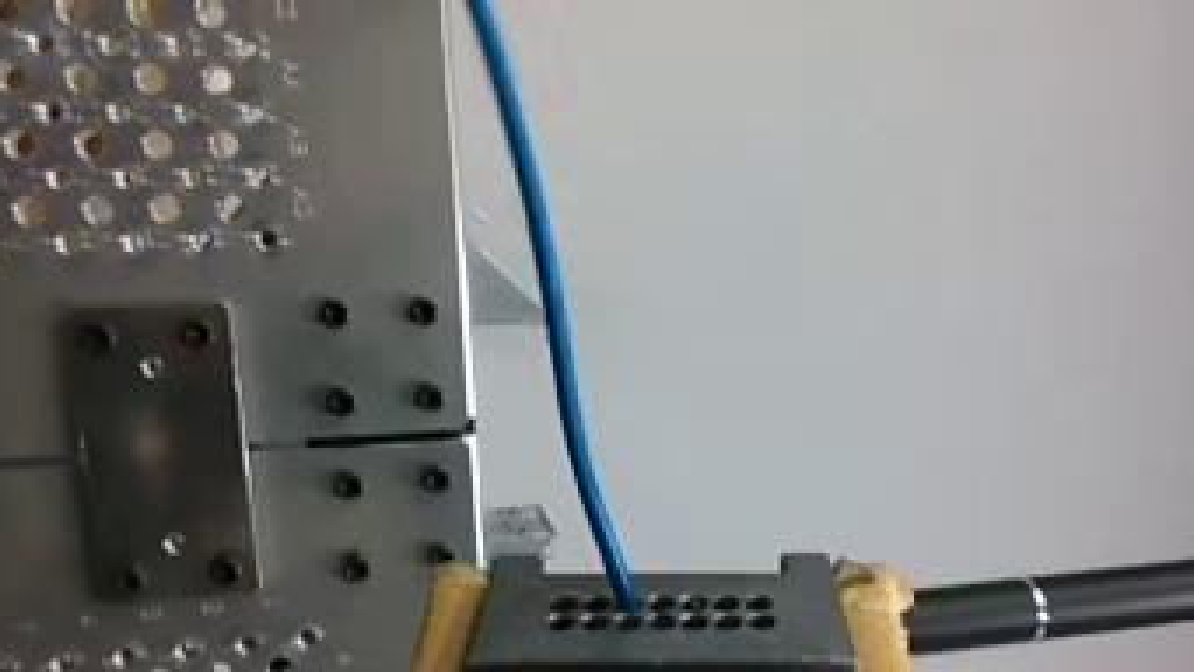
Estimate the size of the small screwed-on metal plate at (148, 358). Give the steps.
Actual span: about 9.5 cm
Opposite edges: (143, 311), (178, 592)
Span in the image = sqrt((178 - 143)^2 + (592 - 311)^2) = 283 px
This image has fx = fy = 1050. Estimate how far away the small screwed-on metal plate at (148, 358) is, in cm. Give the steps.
Depth = focal length * actual span / span in the image = 1050 * 9.5 / 283 = 35.2 cm
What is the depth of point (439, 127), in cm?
35.8
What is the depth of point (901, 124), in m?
1.072
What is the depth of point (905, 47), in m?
1.056
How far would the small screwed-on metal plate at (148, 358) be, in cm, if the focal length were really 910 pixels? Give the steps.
Depth = focal length * actual span / span in the image = 910 * 9.5 / 283 = 30.5 cm
